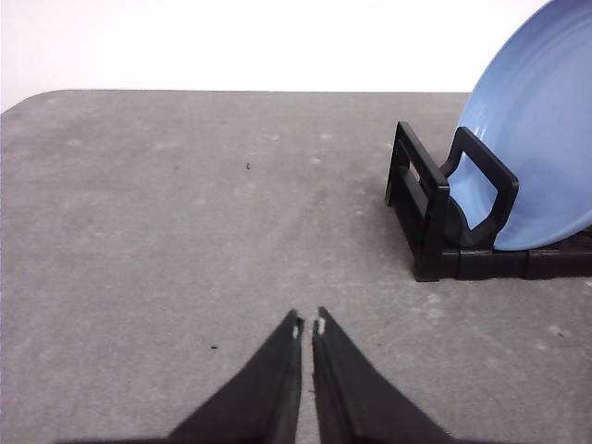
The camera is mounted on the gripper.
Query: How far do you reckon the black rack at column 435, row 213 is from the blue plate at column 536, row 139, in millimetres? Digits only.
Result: 129
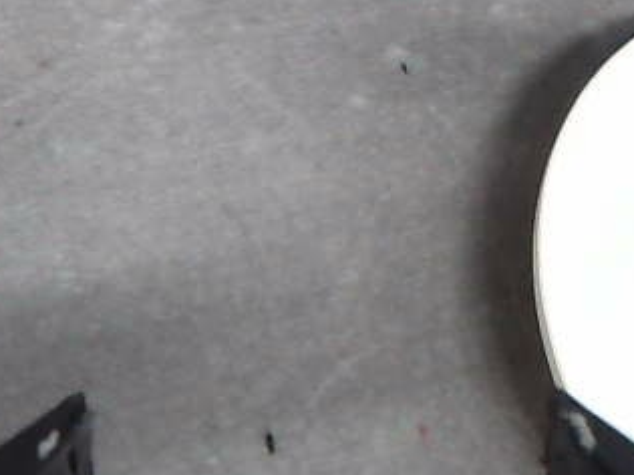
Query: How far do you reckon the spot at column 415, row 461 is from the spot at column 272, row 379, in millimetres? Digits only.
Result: 46
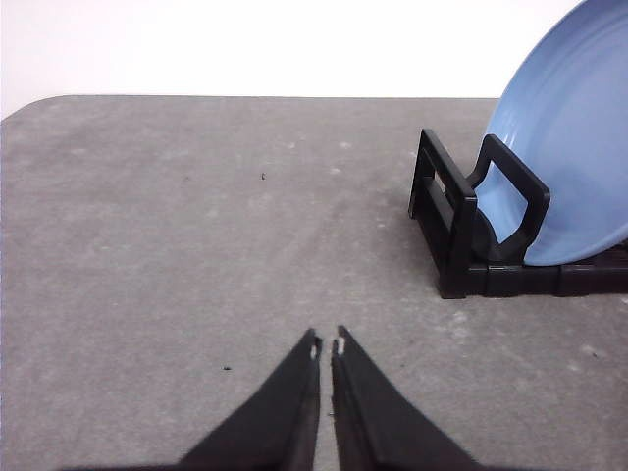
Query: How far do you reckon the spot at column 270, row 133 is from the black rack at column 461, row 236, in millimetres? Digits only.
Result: 345
